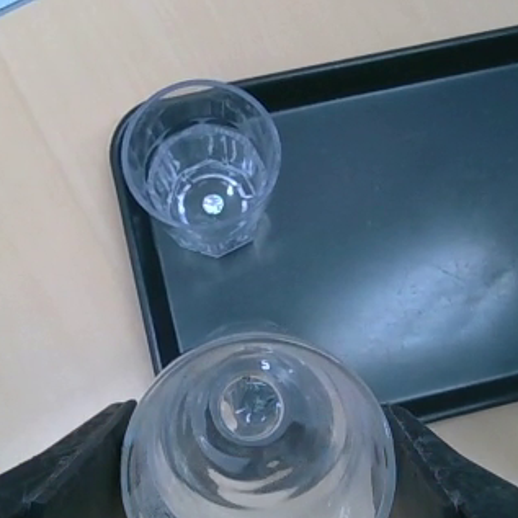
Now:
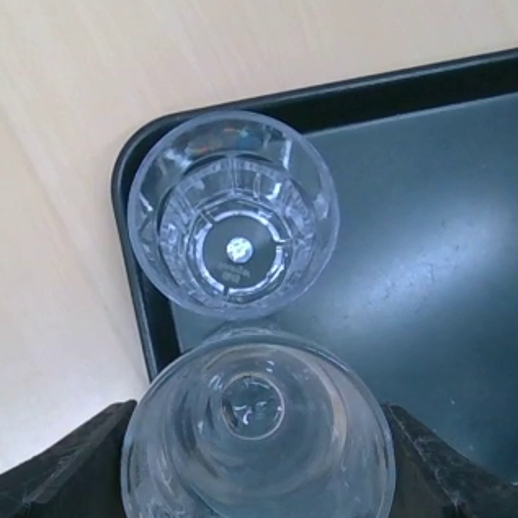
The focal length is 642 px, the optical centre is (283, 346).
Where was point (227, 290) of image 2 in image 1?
[204, 237]
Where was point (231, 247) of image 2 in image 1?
[206, 202]
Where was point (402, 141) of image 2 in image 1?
[343, 119]
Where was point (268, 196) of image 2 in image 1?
[234, 159]
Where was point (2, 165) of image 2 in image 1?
[23, 144]
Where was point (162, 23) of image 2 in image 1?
[151, 34]
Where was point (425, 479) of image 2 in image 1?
on the gripper
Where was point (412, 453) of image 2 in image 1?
on the gripper
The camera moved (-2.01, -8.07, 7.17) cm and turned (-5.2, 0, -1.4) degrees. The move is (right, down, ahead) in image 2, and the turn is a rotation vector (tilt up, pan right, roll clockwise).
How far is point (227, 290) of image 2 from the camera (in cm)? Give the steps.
Same point in image 1: (204, 237)
Lens distortion: small
With the camera's turn undone = (204, 237) rotated by (5.2, 0, 1.4) degrees = (206, 174)
Disparity in y = 174 - 290 = -116 px
Pixels from centre = 174 - 346 = -172 px
Depth = (focal length × move down - pixels from centre × move ahead) / disparity = (642 × (-8.07) - (-172) × 7.17) / (-116) = (-5180.94 - (-1233.24)) / (-116) = -3947.7 / (-116) = 34.0 cm
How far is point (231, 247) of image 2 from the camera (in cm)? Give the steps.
Same point in image 1: (206, 202)
Lens distortion: small
With the camera's turn undone = (206, 202) rotated by (5.2, 0, 1.4) degrees = (208, 137)
Disparity in y = 137 - 247 = -110 px
Pixels from centre = 137 - 346 = -209 px
Depth = (focal length × move down - pixels from centre × move ahead) / disparity = (642 × (-8.07) - (-209) × 7.17) / (-110) = (-5180.94 - (-1498.53)) / (-110) = -3682.41 / (-110) = 33.5 cm
